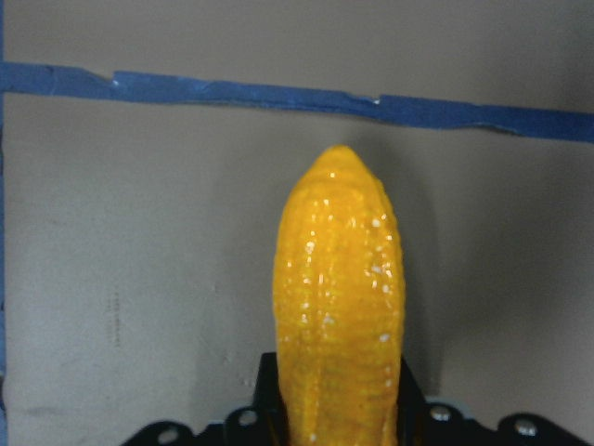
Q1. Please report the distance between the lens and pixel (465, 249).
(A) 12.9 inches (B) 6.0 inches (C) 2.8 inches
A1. (B)

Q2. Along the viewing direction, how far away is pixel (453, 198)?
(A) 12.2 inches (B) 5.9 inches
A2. (B)

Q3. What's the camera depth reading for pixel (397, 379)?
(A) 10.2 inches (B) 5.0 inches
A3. (B)

